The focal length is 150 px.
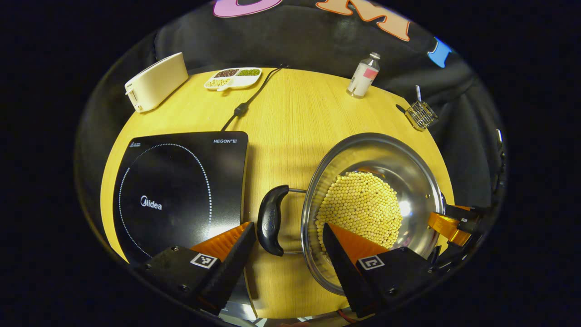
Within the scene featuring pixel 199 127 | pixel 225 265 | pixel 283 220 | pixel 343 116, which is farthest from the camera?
pixel 343 116

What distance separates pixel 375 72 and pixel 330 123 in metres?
0.23

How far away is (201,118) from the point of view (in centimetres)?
26.0

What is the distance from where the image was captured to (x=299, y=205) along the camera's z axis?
0.20 m

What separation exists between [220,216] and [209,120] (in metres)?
0.23

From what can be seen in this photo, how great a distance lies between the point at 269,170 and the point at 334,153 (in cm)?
10.5

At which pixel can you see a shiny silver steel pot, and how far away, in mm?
[410, 173], 191 mm

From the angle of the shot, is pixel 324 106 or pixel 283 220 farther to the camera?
pixel 324 106

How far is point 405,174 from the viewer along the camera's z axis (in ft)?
0.65

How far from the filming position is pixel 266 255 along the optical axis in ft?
0.52

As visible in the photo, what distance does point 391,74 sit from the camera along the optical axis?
35.6 centimetres

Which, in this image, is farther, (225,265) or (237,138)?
(237,138)

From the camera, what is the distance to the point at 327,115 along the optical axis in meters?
0.30

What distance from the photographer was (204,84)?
308 mm

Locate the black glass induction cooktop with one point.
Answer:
(176, 181)

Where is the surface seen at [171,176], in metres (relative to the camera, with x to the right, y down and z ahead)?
(-0.160, 0.016, 0.147)

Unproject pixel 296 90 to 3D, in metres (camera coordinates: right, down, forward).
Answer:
(0.016, -0.229, 0.342)

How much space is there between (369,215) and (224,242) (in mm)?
202

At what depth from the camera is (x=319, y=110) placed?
307 mm
